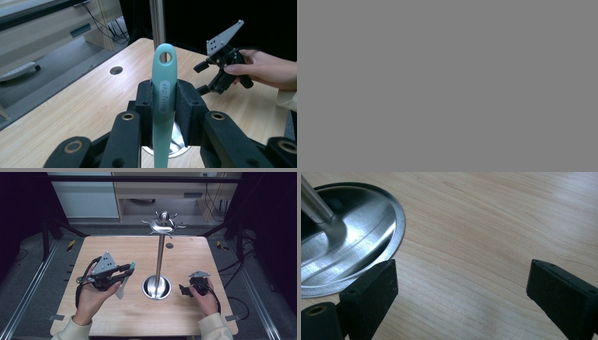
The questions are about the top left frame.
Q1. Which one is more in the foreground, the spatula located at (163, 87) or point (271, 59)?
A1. spatula located at (163, 87)

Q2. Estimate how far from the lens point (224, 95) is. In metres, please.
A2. 0.434

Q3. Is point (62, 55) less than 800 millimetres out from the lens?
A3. no

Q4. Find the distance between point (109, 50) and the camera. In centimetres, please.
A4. 191.7

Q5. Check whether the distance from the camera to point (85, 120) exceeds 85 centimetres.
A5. no

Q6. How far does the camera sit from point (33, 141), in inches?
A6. 15.4

